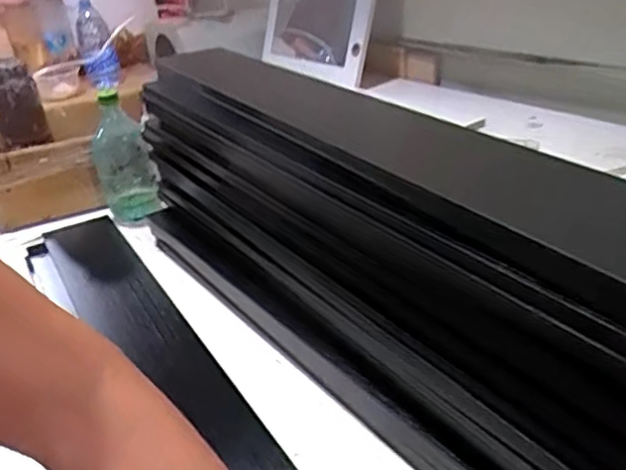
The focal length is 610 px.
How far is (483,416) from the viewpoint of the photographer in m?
0.417

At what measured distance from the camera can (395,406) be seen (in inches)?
20.00

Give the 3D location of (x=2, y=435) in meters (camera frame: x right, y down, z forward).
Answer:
(-0.161, 0.104, 0.319)

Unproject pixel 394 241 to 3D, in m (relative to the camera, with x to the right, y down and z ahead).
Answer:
(0.058, 0.005, 0.434)

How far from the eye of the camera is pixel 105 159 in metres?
0.959

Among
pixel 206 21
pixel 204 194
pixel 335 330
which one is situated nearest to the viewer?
pixel 335 330

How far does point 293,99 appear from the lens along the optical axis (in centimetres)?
72.3

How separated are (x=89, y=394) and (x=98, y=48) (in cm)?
159.5

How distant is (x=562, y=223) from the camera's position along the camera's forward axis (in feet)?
1.509

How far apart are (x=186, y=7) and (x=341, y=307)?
64.82 inches

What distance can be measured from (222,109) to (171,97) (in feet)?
0.411

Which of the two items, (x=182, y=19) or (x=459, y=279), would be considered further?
(x=182, y=19)

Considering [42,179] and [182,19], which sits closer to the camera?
[42,179]

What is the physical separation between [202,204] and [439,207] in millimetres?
424

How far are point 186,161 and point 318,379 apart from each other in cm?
31.7

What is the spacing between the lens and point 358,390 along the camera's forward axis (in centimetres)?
54.2

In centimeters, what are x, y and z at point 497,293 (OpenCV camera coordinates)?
(10.7, 3.4, 35.5)

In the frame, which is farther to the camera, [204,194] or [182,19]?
[182,19]

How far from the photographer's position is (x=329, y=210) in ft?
1.633

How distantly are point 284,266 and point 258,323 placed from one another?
112 mm

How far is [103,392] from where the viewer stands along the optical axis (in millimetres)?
331

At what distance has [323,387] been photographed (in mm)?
615

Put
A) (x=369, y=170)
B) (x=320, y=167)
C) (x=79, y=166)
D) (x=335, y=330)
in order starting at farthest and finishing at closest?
(x=79, y=166), (x=335, y=330), (x=320, y=167), (x=369, y=170)
